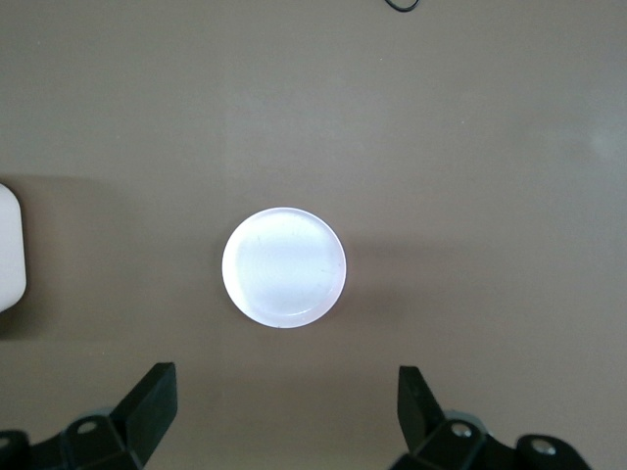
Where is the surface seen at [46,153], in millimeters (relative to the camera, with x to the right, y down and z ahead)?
(-399, -124, 556)

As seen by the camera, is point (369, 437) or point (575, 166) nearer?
point (575, 166)

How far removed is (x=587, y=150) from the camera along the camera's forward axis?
56.3 cm

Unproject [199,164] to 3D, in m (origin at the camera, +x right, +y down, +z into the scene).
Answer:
(-0.173, -0.106, 0.562)

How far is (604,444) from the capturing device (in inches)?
24.90

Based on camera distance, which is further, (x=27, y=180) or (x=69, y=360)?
(x=69, y=360)

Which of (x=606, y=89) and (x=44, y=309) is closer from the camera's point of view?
(x=606, y=89)

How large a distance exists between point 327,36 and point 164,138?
27.9 centimetres

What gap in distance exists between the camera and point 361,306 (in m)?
0.595

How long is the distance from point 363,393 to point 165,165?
474 millimetres

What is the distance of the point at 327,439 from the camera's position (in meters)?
0.628

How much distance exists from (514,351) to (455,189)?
282 millimetres

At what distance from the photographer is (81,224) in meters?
0.573

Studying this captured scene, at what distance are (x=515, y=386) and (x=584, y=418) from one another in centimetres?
13.3

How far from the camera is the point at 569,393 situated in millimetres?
620

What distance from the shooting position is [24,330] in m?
0.596

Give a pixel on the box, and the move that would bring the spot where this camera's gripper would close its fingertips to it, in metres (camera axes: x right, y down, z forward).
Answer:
(9, 246), offset (-0.422, -0.046, 0.366)

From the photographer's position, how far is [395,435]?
62.7 cm
